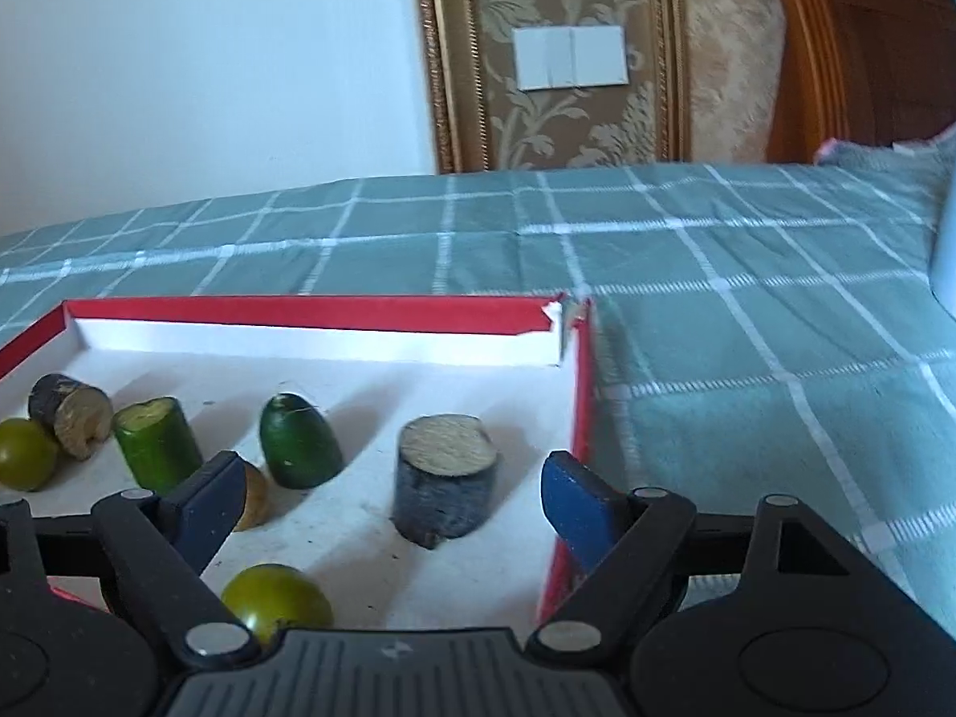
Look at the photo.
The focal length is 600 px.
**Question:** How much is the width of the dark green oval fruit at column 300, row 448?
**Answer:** 2.7cm.

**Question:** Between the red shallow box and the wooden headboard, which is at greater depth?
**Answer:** The wooden headboard.

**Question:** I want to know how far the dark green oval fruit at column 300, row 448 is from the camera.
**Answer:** 21.9cm.

